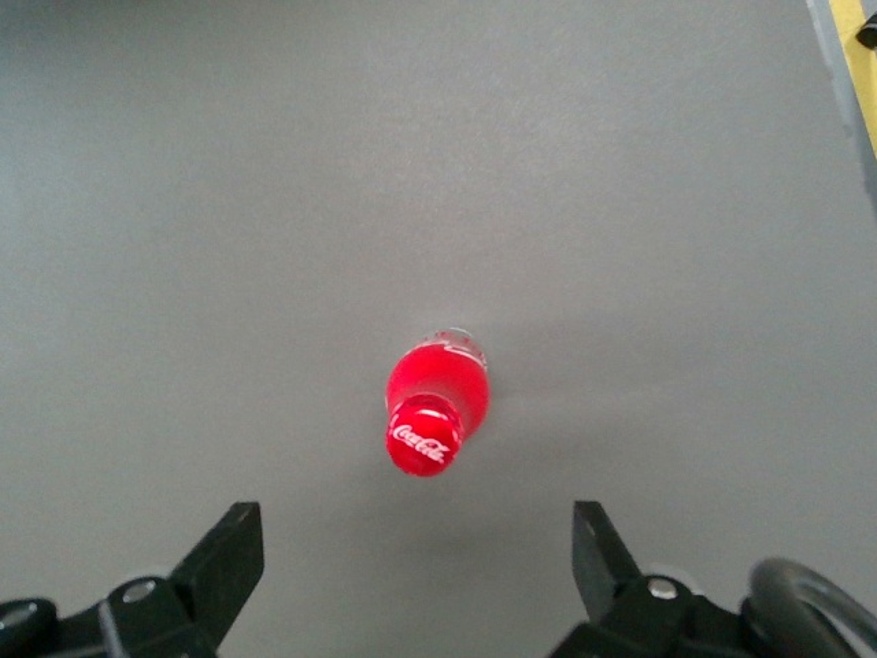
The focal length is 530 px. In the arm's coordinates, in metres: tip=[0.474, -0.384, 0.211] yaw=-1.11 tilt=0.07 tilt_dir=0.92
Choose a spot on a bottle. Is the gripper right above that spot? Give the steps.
Bottle: at (436, 384)
Where the gripper would land: (419, 478)
Offset right in the image ≈ 0.005 m
Offset up in the image ≈ 0.028 m
Image right, in the arm's axes = (cos(yaw), sin(yaw)) = (cos(-1.11), sin(-1.11)) = (0.445, -0.896)
Image up, in the arm's axes = (-sin(yaw), cos(yaw)) = (0.896, 0.445)
Move = offset right × image right + offset up × image up = 0.005 × (0.445, -0.896) + 0.028 × (0.896, 0.445) = (0.027, 0.008) m
New position = tip + move = (0.474, -0.384) + (0.027, 0.008) = (0.501, -0.376) m
Length of the move = √(0.027² + 0.008²) = 0.028 m
Lined up (within 0.02 m)? 0.028 ≥ 0.02, so no
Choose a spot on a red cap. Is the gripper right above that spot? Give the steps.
Red cap: at (425, 439)
Where the gripper would land: (419, 478)
Offset right in the image ≈ 0.002 m
Offset up in the image ≈ 0.013 m
Image right, in the arm's axes = (cos(yaw), sin(yaw)) = (cos(-1.11), sin(-1.11)) = (0.445, -0.896)
Image up, in the arm's axes = (-sin(yaw), cos(yaw)) = (0.896, 0.445)
Move = offset right × image right + offset up × image up = 0.002 × (0.445, -0.896) + 0.013 × (0.896, 0.445) = (0.013, 0.004) m
New position = tip + move = (0.474, -0.384) + (0.013, 0.004) = (0.487, -0.380) m
Length of the move = √(0.013² + 0.004²) = 0.014 m
Lined up (within 0.02 m)? 0.014 < 0.02, so yes
